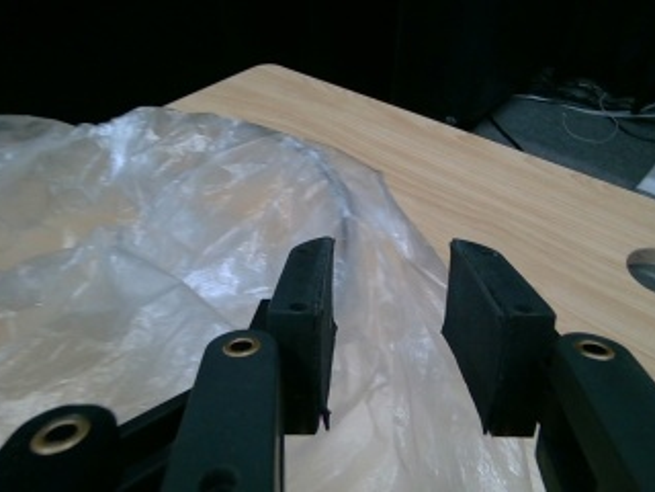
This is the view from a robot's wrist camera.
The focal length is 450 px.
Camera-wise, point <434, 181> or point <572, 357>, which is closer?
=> point <572, 357>
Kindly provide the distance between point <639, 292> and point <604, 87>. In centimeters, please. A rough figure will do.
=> roughly 187cm
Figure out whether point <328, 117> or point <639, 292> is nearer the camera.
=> point <639, 292>
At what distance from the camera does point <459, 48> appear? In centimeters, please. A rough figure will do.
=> roughly 139cm
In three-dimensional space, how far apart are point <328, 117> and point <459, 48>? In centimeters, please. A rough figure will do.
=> roughly 109cm
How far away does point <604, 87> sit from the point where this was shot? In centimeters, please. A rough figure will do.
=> roughly 176cm
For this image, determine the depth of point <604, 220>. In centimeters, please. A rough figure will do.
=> roughly 36cm
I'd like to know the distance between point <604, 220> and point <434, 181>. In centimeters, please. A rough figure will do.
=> roughly 15cm
